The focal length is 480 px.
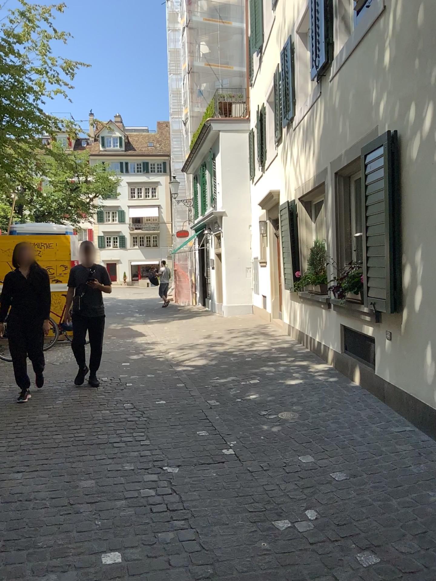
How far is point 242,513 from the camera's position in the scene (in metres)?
2.69

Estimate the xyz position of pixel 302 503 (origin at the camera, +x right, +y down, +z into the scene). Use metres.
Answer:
(0.48, 1.23, 2.77)

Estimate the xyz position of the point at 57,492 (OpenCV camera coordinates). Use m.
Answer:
(-0.98, 1.24, 2.93)

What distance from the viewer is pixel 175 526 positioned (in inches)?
99.7

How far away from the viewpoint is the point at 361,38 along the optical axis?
4762 mm

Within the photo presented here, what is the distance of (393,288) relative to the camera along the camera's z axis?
4.19 m

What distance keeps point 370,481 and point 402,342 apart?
154 centimetres

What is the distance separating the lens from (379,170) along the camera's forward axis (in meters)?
4.22

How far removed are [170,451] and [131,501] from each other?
2.72 ft

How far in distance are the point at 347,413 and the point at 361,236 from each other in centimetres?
168

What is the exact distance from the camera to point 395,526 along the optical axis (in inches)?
98.0

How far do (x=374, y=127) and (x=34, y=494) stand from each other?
397cm

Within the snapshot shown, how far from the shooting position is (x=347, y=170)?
499 centimetres

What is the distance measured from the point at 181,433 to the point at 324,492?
1488 millimetres

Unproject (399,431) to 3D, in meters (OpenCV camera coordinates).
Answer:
(1.41, 1.11, 3.76)

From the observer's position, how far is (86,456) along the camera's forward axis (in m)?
3.53

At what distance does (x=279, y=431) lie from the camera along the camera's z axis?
3.99 metres
